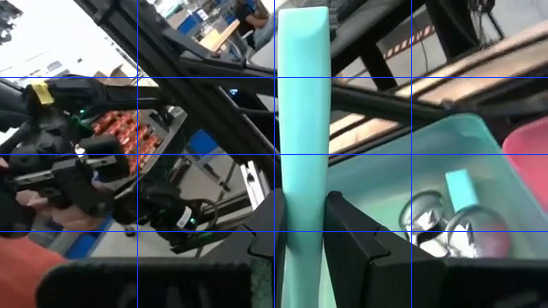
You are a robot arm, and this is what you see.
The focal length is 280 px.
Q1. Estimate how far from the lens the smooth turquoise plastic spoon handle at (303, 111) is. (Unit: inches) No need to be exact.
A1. 3 in

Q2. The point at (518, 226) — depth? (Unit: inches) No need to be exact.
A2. 8 in

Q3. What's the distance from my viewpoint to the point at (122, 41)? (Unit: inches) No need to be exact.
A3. 10 in

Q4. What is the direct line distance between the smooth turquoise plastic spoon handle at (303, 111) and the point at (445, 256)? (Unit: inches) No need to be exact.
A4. 8 in

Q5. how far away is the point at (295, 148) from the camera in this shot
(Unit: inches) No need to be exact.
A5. 3 in

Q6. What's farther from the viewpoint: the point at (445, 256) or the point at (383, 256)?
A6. the point at (445, 256)

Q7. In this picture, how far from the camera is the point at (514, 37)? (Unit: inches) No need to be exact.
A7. 13 in

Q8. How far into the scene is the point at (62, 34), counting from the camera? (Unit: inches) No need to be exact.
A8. 116 in

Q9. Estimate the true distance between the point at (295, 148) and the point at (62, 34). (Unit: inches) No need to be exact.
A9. 154 in

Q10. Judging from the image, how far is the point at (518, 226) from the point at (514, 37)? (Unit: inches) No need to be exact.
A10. 11 in

